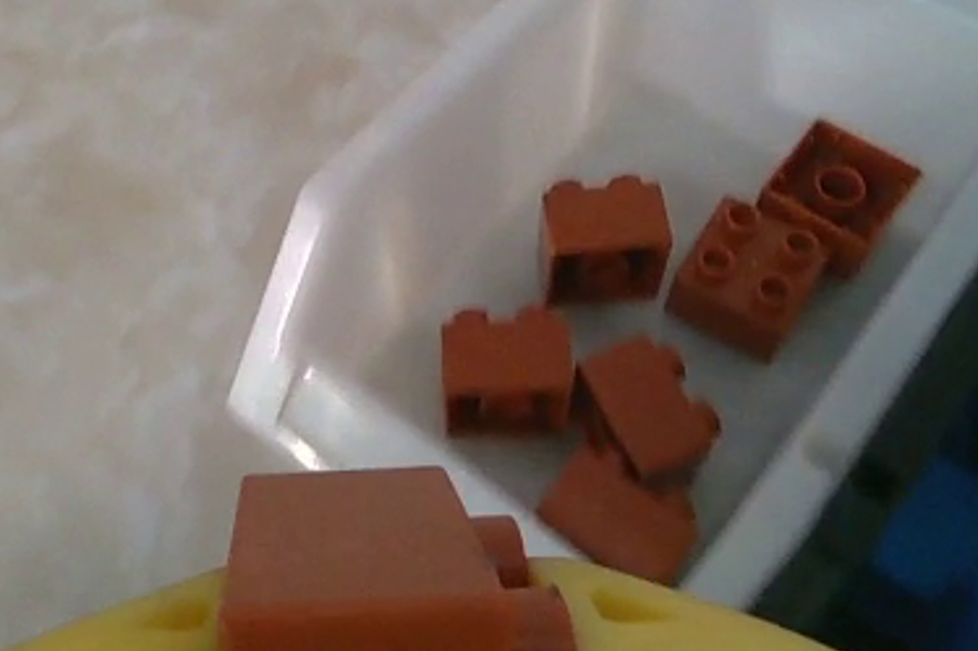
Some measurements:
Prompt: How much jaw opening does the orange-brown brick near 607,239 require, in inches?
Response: Looks like 1.3 in.

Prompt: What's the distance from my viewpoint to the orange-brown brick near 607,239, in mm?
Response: I'd say 268 mm.

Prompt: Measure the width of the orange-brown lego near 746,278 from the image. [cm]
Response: 3.1 cm or so.

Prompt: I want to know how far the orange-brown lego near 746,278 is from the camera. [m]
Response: 0.271 m, roughly.

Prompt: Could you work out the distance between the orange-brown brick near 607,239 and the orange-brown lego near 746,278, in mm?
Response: Around 39 mm.

